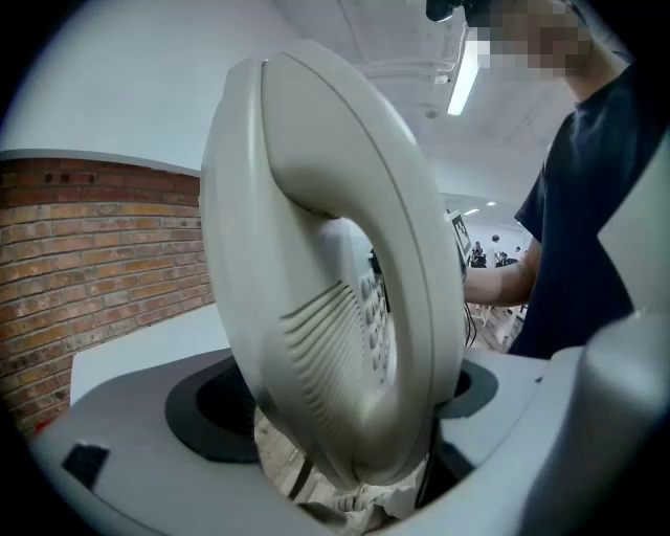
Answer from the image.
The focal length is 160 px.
Prompt: Figure out the depth difference between point (450, 154) and the closer point (403, 267)
(in cm) Format: JSON
Response: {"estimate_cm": 207.0}

Prompt: need distance point (202, 311) to point (403, 267)
(in cm) Format: JSON
Response: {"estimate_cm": 98.1}

Prompt: Find which of point (338, 173) and point (202, 311) lies farther from the camera. Format: JSON
Response: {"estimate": "point (202, 311)"}

Prompt: Camera-to-point (231, 210) range, in cm? Format: JSON
Response: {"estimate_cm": 4.5}

Prompt: Quick one: depth of point (394, 185), in cm? Format: JSON
Response: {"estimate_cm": 4.2}

Prompt: How far is point (208, 329) to point (231, 210), in cm? Format: JSON
Response: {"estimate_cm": 77.8}

Prompt: please estimate depth for point (208, 329)
(in cm) Format: JSON
Response: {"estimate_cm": 54.9}

